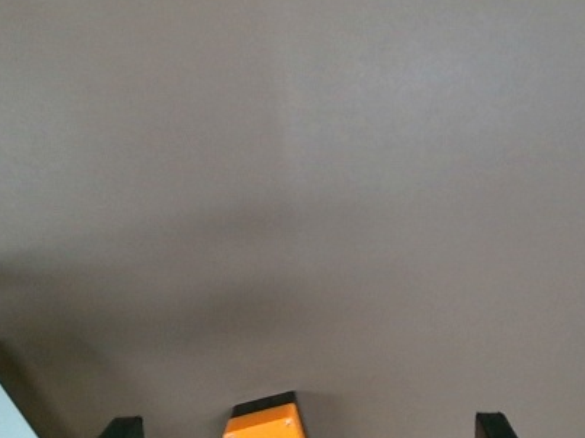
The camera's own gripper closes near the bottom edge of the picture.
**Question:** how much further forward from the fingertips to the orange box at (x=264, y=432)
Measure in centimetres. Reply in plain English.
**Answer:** Ignoring sideways offset, the orange box at (x=264, y=432) is ahead of the fingertips along the gripper's pointing direction by 37.6 centimetres.

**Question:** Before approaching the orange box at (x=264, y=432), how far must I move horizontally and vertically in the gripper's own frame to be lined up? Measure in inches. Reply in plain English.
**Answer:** The alignment correction needed for the orange box at (x=264, y=432) in the gripper's own frame is 2.7 inches to the left and 7.9 inches down.

